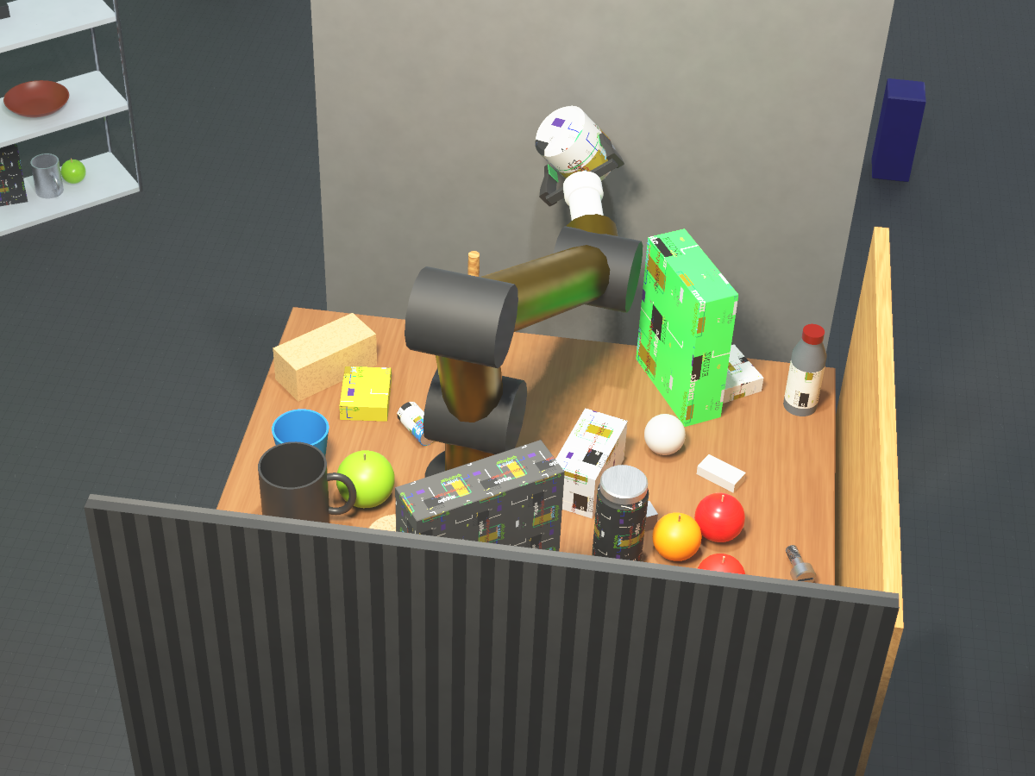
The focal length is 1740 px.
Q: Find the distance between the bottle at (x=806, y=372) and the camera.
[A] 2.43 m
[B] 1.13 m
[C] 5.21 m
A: [A]
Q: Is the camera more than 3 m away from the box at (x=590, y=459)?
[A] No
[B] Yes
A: [A]
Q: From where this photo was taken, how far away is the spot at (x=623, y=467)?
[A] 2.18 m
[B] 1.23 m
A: [A]
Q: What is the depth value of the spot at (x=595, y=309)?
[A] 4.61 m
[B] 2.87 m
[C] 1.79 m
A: [B]
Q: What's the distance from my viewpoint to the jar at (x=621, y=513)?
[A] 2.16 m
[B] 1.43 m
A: [A]
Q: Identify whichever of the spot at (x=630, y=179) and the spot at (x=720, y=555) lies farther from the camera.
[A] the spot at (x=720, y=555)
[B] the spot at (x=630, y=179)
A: [B]
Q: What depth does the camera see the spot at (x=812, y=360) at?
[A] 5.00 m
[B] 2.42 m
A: [B]
